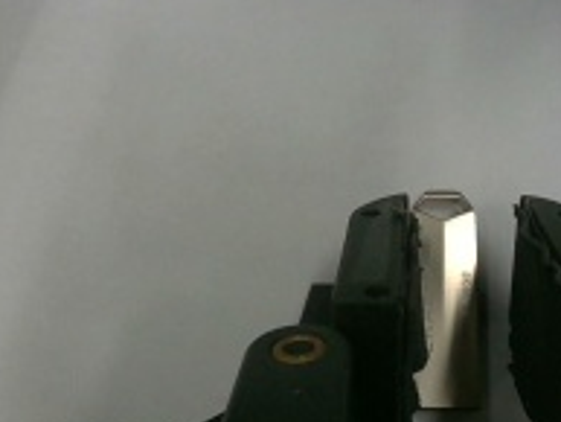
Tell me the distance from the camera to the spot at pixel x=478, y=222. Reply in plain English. It's 0.110 metres away.
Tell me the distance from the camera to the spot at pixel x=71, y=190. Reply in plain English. It's 0.130 metres away.
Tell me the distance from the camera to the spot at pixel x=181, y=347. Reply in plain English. It's 0.114 metres away.
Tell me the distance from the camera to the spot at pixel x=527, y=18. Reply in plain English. It's 0.128 metres away.
